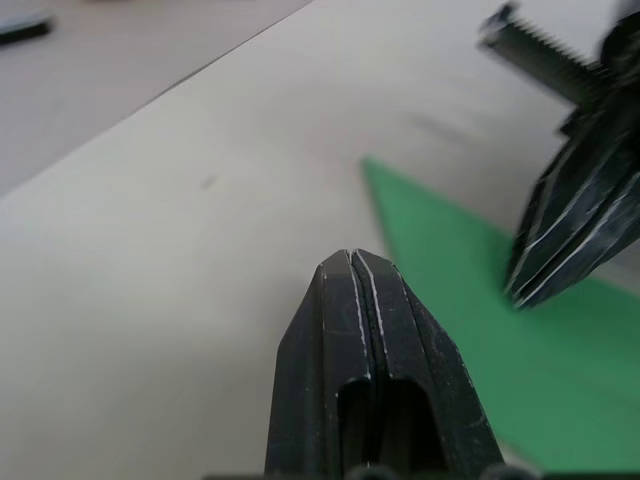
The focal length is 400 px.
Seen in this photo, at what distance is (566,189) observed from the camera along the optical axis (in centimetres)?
11.6

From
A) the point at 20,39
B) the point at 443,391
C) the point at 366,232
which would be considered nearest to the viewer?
the point at 443,391

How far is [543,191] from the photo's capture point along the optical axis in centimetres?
12.3

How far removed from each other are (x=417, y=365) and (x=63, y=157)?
7.39 inches

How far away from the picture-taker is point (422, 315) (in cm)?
7.0

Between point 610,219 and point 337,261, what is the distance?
0.276ft

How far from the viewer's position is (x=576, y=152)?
0.118m

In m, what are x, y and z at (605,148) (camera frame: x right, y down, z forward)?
(0.083, -0.026, 0.112)

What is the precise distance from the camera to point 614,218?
111 millimetres

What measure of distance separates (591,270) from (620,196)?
0.074ft

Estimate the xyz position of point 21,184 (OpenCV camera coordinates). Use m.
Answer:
(-0.128, -0.023, 0.167)

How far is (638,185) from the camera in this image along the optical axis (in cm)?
11.0

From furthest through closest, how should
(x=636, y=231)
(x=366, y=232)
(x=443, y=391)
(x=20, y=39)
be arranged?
(x=20, y=39)
(x=366, y=232)
(x=636, y=231)
(x=443, y=391)

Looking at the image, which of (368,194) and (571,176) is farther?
(368,194)

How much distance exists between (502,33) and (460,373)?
0.519 feet

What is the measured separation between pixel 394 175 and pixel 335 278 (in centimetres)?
10.9

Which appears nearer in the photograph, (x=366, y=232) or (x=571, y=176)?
(x=571, y=176)

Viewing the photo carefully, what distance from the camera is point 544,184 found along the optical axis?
124 millimetres

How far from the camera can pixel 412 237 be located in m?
0.147

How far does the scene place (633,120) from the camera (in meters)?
0.112

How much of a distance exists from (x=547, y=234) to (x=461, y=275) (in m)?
0.029

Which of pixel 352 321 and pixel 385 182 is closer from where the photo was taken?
pixel 352 321

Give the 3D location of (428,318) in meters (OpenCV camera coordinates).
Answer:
(0.019, 0.014, 0.070)
